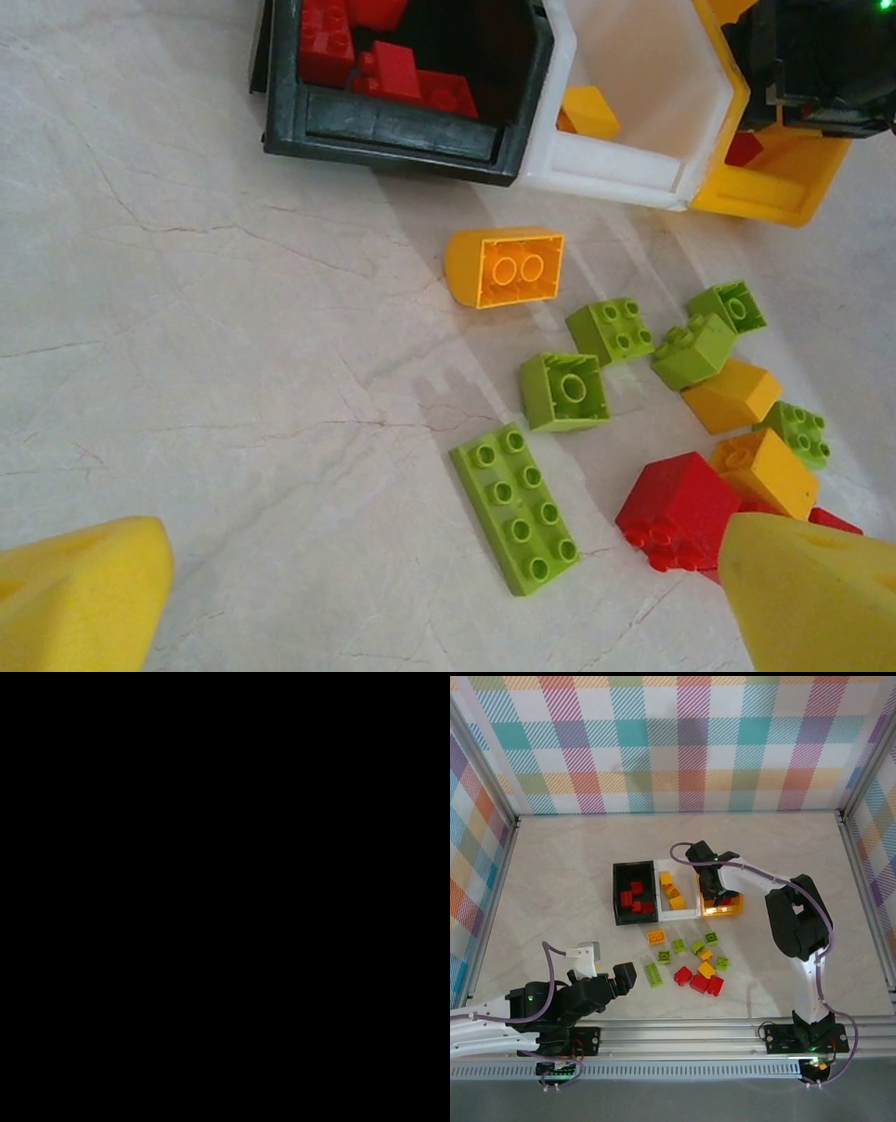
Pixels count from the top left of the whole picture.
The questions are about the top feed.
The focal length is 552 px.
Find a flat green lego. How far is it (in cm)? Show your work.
Position in the image: (514, 508)
Edge pixels: (482, 437), (549, 581)
Size in pixels = √((549 - 482)² + (581 - 437)²) = 159 px
Actual size ≈ 6.1 cm
Depth = focal length × actual size / size in pixels = 552 × 6.1 / 159 = 21.2 cm
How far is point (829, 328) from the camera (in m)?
0.391
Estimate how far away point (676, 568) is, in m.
0.241
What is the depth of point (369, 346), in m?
0.234
